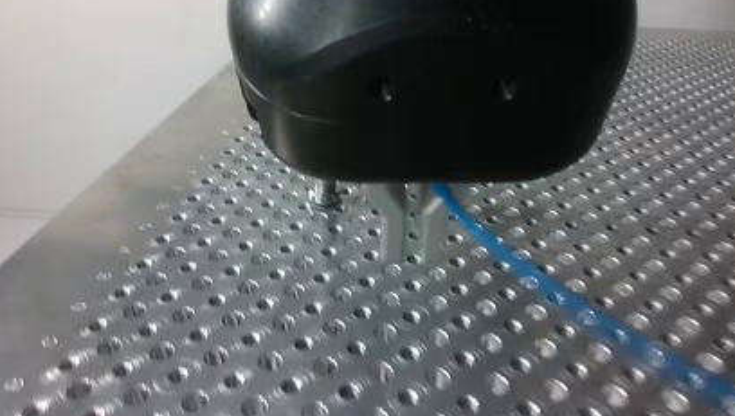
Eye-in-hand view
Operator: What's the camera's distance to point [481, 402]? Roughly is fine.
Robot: Approximately 0.18 meters.
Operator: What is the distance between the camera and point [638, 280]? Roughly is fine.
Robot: 0.25 meters or so.
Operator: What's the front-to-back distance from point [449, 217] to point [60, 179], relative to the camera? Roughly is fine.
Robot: Around 1.17 meters deeper.
